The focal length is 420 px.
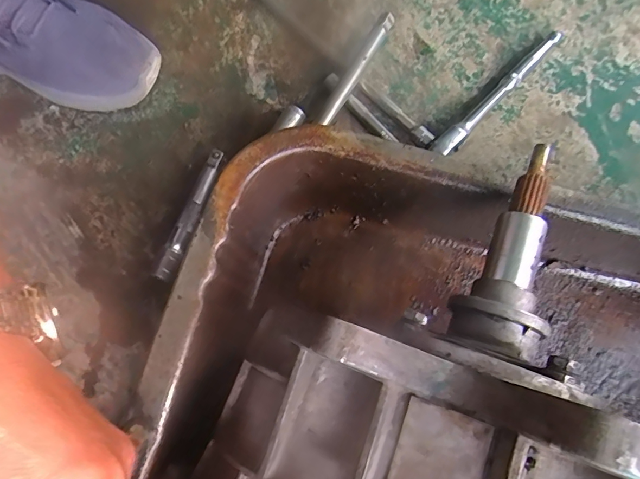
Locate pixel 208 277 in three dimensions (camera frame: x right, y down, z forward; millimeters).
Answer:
(-70, 24, 267)

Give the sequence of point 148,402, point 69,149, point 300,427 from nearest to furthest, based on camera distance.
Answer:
point 300,427 < point 148,402 < point 69,149

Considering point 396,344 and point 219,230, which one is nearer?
point 396,344

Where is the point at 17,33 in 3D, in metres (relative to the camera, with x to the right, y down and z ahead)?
(-0.258, -0.175, 0.360)

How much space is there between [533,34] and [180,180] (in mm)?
375

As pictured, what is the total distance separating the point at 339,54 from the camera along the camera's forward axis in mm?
418

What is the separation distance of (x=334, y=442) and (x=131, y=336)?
0.235m

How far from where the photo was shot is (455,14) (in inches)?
17.28

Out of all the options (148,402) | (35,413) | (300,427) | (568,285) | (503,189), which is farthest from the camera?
(568,285)

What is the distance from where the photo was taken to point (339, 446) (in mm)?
195

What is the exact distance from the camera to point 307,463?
19.8 cm

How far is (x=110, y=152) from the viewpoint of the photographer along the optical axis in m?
0.401

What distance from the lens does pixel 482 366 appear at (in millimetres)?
184

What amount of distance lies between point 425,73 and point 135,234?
0.318m

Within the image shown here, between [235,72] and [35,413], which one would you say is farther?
[235,72]

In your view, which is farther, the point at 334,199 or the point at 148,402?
the point at 334,199

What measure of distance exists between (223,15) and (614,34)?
402 mm

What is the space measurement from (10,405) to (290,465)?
11.8 centimetres

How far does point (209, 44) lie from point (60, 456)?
0.392 m

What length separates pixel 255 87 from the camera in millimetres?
422

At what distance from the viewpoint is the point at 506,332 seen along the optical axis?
0.220 m

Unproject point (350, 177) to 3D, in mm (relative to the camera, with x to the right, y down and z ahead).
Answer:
(22, -45, 309)

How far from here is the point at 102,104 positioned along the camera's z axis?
16.03 inches
